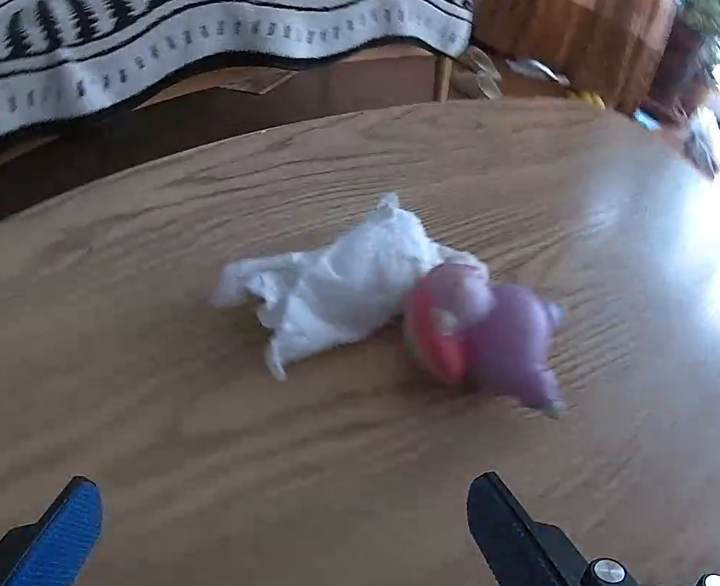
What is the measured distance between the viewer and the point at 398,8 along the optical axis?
830 millimetres

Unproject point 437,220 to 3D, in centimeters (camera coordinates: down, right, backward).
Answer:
(-4.4, 4.8, -27.1)

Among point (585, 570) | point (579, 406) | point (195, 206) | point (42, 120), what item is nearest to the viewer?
point (585, 570)

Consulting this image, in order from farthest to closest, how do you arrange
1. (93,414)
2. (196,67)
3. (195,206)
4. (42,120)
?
1. (196,67)
2. (42,120)
3. (195,206)
4. (93,414)

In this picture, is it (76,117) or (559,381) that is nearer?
(559,381)

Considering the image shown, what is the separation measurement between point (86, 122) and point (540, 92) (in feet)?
5.623

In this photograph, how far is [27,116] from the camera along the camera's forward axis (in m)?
0.537

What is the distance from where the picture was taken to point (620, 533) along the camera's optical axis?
159mm

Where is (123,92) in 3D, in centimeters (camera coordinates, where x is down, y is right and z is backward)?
(-35.1, -37.3, -62.6)

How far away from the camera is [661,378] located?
0.721 feet

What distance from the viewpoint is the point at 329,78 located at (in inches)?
55.69

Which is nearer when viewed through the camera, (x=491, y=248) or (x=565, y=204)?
(x=491, y=248)

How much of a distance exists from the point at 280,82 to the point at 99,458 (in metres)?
1.453

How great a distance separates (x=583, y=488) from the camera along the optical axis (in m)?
0.172

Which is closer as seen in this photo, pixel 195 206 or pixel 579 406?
pixel 579 406

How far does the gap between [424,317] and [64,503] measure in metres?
0.144

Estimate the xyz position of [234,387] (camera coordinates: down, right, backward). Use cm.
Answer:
(4.0, -5.2, -18.2)

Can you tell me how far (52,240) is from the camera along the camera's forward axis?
225mm

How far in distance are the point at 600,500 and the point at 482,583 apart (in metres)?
0.071

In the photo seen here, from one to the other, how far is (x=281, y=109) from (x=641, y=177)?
1.107 metres

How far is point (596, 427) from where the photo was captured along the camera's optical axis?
0.633 ft

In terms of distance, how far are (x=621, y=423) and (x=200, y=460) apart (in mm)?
202

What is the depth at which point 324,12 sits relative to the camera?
0.747m
